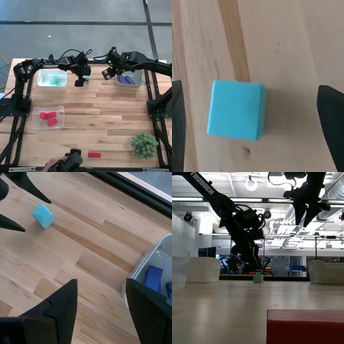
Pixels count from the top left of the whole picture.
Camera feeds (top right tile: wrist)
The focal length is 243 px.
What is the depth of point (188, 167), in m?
0.154
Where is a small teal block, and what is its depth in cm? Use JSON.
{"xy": [235, 110], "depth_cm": 13.1}
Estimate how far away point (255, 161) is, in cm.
14.9
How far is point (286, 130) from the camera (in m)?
0.151
